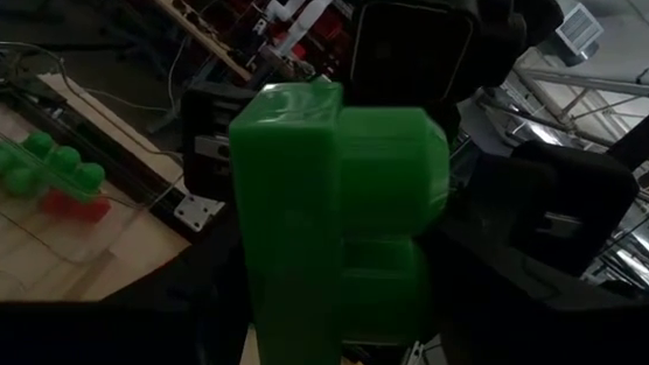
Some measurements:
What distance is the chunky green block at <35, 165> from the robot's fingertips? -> Roughly 0.439 m.
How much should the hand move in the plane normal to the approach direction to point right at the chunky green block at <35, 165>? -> Left: 0.313 m and down: 0.090 m.
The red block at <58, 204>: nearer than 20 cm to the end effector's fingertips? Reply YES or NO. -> NO.
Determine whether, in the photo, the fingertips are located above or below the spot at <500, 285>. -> Above.
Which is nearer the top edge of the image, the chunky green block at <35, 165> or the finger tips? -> The chunky green block at <35, 165>.
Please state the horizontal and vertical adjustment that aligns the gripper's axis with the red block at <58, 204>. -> Left: 0.295 m and down: 0.137 m.
